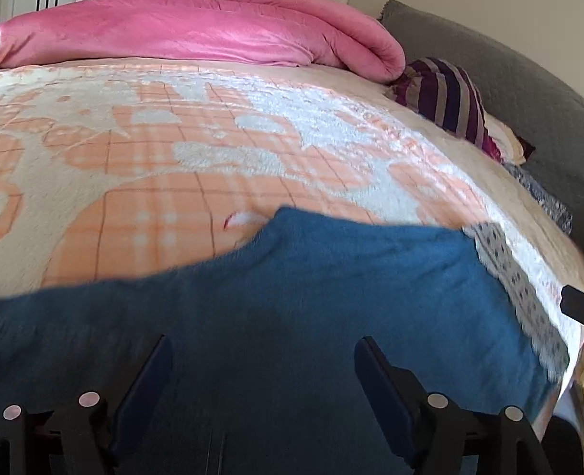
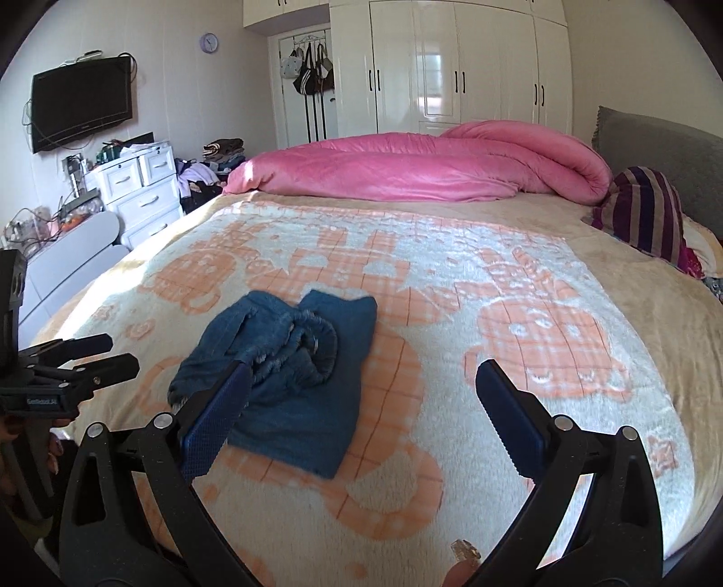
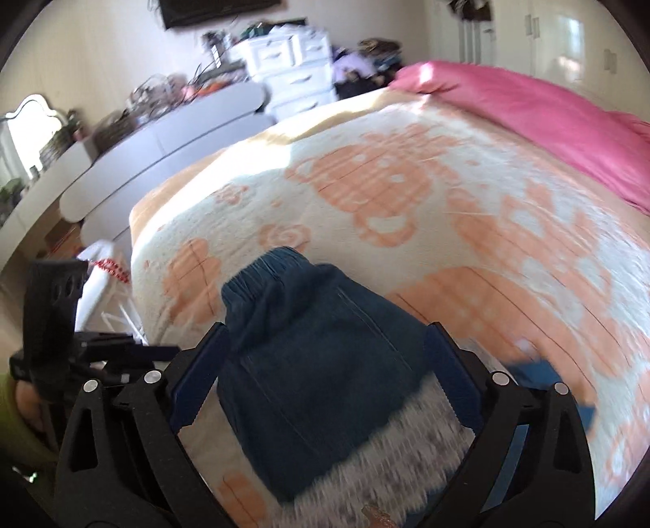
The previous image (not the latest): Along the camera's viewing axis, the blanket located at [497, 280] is 42.7 centimetres out.
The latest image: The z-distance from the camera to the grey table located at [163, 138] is 88.1 centimetres.
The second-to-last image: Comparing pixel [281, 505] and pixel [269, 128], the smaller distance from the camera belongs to pixel [281, 505].
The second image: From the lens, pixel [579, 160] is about 77.9 centimetres away.
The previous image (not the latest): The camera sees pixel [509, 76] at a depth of 173.8 centimetres.
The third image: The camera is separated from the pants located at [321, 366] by 18.3 centimetres.
